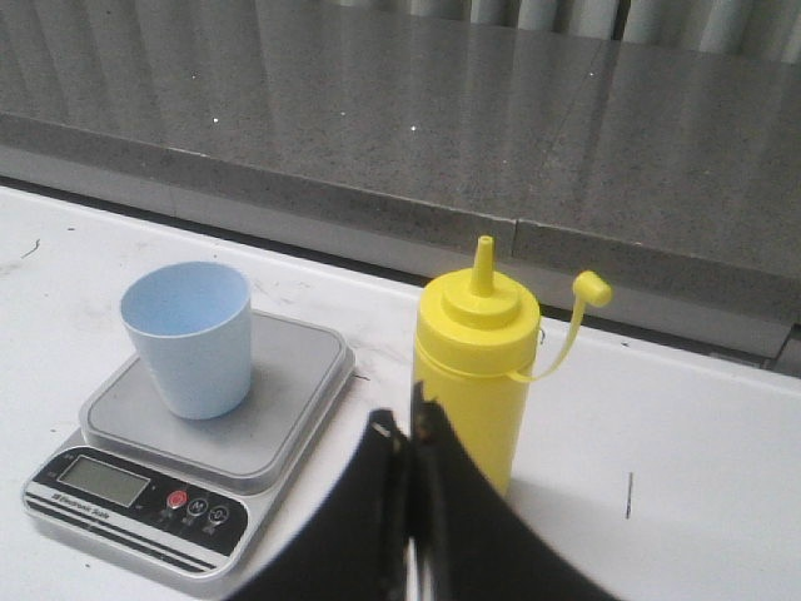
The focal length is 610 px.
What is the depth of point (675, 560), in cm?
37.6
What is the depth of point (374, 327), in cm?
54.5
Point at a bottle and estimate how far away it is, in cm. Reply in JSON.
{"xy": [477, 334], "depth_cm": 29.2}
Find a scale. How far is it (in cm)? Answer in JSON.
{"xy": [159, 493], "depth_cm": 37.5}
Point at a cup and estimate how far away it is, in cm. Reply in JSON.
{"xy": [188, 312], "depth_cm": 40.0}
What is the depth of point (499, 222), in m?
0.518
